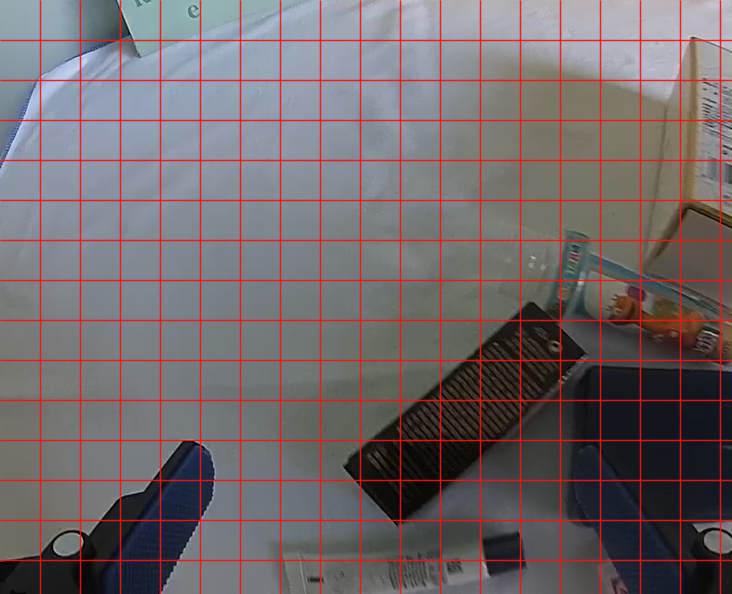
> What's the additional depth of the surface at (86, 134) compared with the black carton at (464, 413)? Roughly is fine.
The surface at (86, 134) sits 14 centimetres further back.
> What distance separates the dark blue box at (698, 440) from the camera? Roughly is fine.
Approximately 10 centimetres.
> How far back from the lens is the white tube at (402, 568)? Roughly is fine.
Roughly 12 centimetres.
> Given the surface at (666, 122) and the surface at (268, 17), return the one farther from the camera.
Probably the surface at (268, 17).
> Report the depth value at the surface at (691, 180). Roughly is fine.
Depth: 11 centimetres.
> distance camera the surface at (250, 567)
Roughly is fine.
Close to 14 centimetres.
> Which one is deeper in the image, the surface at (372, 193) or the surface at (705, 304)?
The surface at (372, 193) lies farther out.
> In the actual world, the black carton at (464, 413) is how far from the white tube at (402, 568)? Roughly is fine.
About 5 centimetres, straight-line.
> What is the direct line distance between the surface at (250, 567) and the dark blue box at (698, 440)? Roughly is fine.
Somewhere around 16 centimetres.
